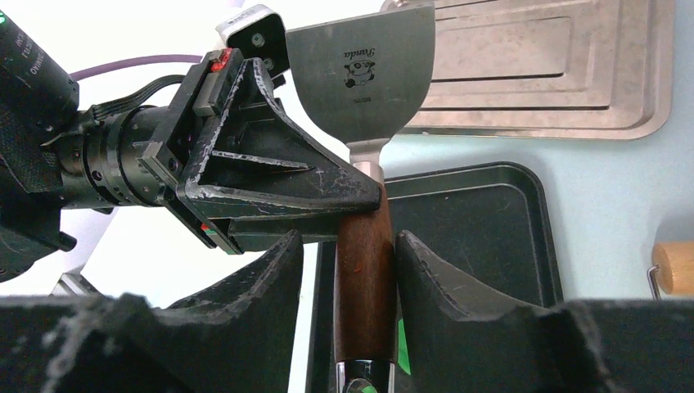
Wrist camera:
The distance separating the tan wooden roller located at (673, 254) from the fingertips is 266mm.
Of the brown wooden handle located at (365, 259) and the steel-bladed scraper located at (360, 57), the one the claw is nearest to is the brown wooden handle.
